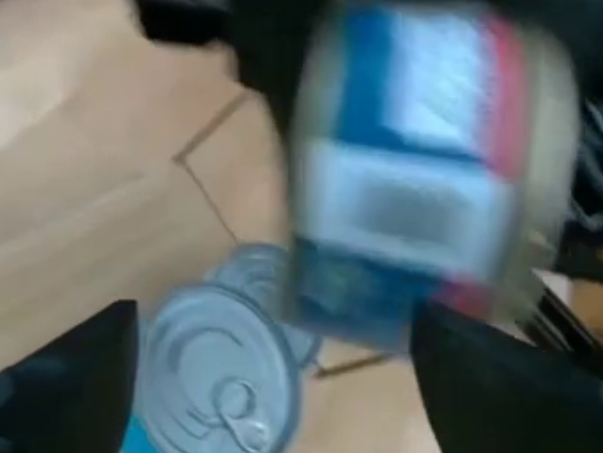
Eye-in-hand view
The spot at <271, 177> sits 554 mm from the camera.
The camera sees the spot at <223, 400> at a depth of 237 mm.
Comparing the spot at <251, 36> and the spot at <138, 154>, the more distant object is the spot at <138, 154>.
From where the picture was taken, the spot at <313, 298> is about 139 mm away.
Relative to the camera, the spot at <328, 379> sits at a depth of 510 mm.
The estimated depth of the spot at <106, 117> from the camera is 453 mm.
In the real scene, the spot at <271, 177> and the spot at <328, 379> are separated by 193 mm, point to point.
